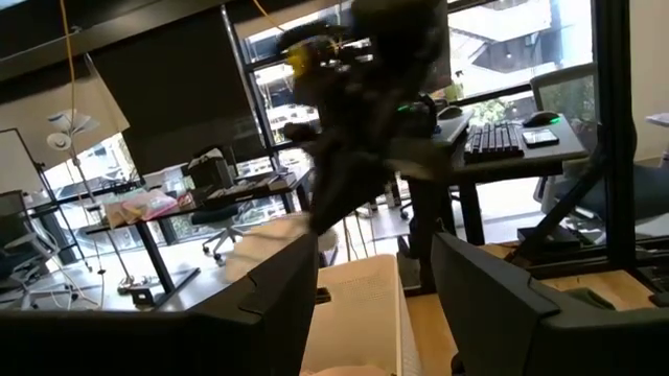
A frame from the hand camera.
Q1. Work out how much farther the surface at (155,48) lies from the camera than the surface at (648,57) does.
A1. About 0.55 m.

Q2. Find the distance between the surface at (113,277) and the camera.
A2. Maybe 3.32 m.

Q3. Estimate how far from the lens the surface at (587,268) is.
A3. 0.68 m or so.

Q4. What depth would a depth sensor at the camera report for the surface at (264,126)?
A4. It's about 3.41 m away.

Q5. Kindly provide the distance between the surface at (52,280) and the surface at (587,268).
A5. 4.44 m

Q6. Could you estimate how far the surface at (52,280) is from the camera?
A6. The surface at (52,280) sits about 3.41 m away.

